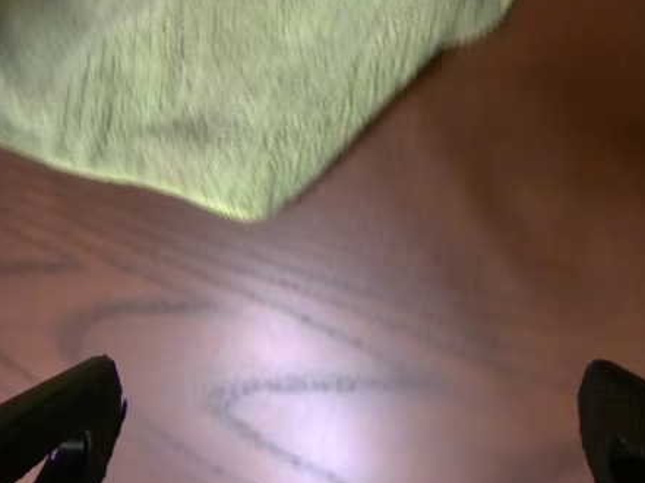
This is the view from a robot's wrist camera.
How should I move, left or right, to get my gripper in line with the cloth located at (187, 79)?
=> Left
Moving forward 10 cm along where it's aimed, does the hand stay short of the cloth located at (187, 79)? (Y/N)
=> Y
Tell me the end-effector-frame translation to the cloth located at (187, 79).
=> 7.6 cm to the left / 3.9 cm up / 16.3 cm forward
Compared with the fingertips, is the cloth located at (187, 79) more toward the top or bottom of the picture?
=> Top
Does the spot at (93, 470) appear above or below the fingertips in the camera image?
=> Below
